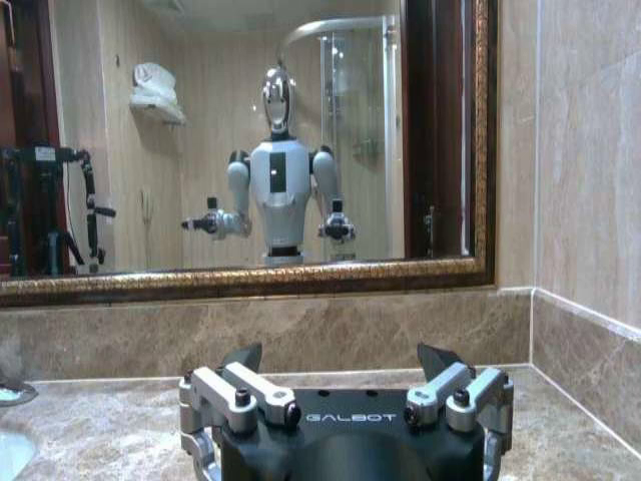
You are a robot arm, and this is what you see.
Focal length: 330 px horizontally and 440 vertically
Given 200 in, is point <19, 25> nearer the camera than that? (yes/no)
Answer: Yes
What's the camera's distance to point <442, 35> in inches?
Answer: 58.0 in
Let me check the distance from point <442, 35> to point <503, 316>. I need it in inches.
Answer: 45.7 in
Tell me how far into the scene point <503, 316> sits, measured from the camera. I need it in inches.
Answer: 26.8 in
